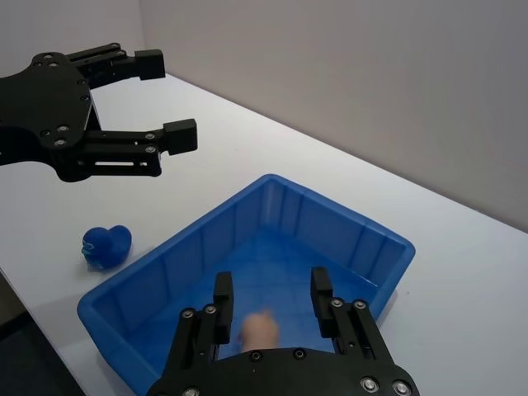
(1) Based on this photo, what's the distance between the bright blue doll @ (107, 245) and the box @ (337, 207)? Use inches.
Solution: About 10in.
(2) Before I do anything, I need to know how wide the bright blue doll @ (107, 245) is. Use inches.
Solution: About 2in.
